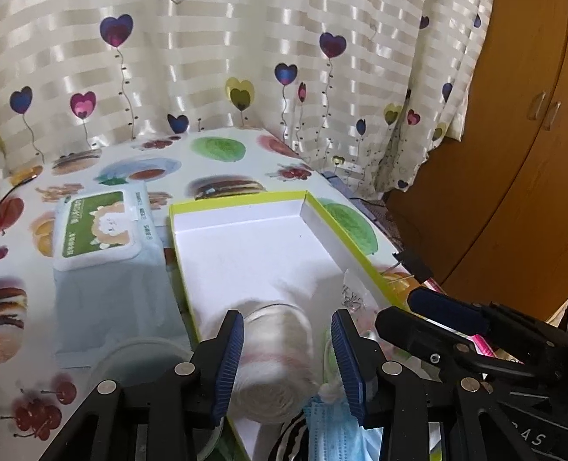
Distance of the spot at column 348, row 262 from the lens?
25.0 cm
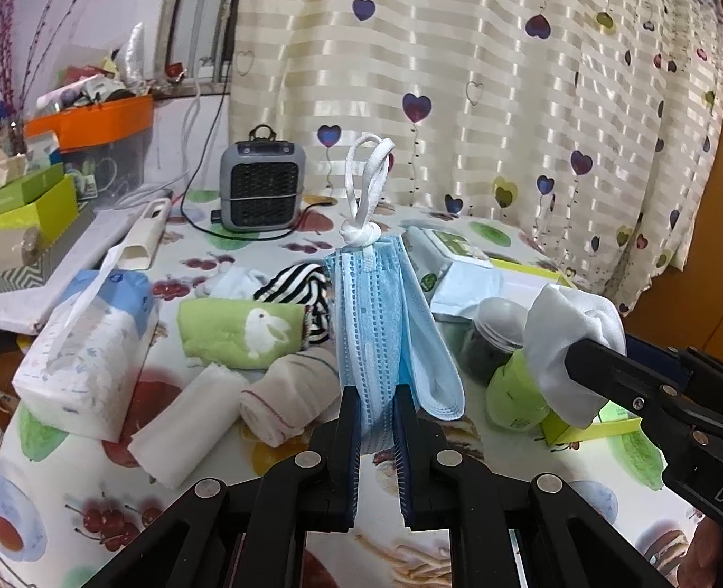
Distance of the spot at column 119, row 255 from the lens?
21.8 cm
